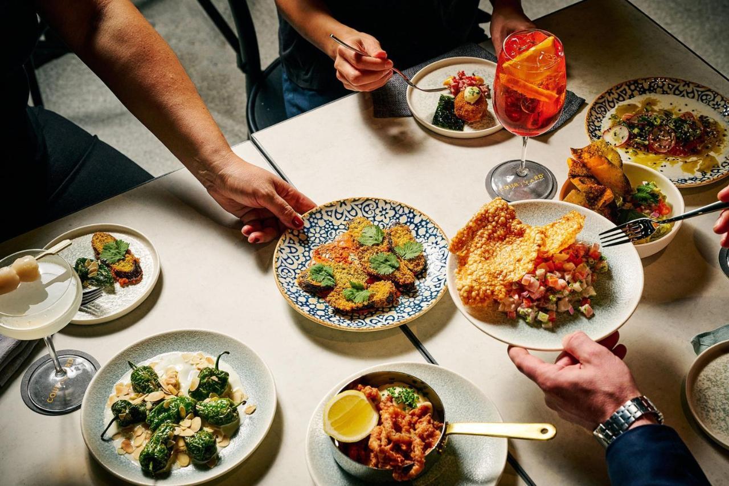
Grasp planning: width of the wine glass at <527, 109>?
8.4 cm

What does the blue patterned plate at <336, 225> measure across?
21.7 cm

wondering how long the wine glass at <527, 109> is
21.3 cm

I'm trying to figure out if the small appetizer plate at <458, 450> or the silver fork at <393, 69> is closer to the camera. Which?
the small appetizer plate

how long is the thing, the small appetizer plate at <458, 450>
21.4 cm

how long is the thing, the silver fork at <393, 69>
18.3 cm

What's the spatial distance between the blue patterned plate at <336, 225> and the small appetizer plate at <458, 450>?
34.7 cm

